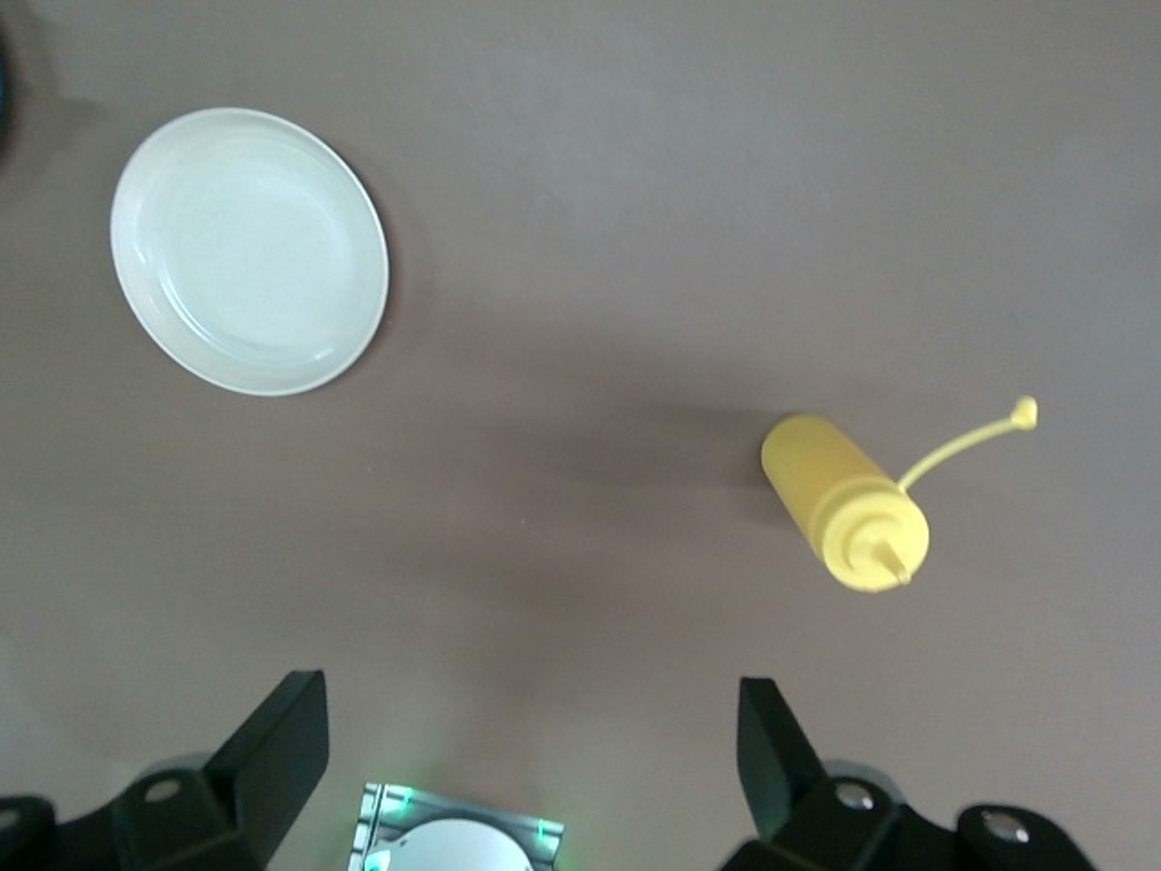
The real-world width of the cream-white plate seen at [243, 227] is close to 20.5 centimetres.
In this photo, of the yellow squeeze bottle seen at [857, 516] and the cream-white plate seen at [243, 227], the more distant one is the cream-white plate.
